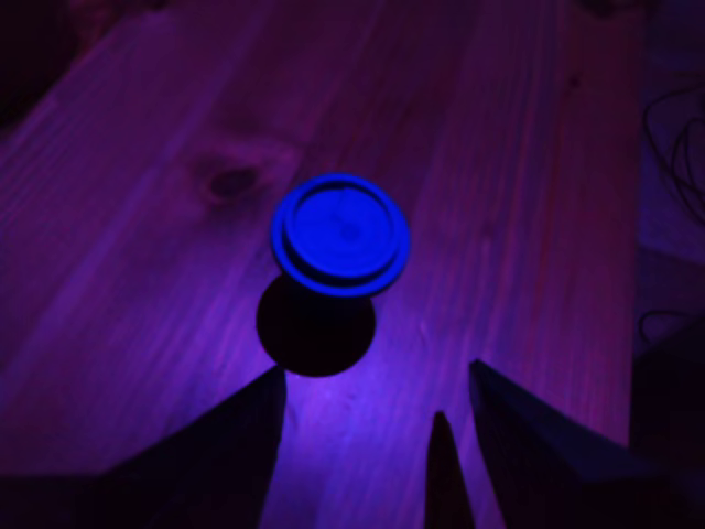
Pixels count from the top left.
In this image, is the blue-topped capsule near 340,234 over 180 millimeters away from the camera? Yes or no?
No

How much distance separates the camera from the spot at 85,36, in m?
0.197 meters

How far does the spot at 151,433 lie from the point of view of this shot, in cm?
13.5 centimeters

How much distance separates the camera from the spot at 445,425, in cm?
14.9 centimeters

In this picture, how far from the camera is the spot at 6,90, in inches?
6.7 inches

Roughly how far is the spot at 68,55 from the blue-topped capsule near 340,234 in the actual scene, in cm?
14.1 centimeters

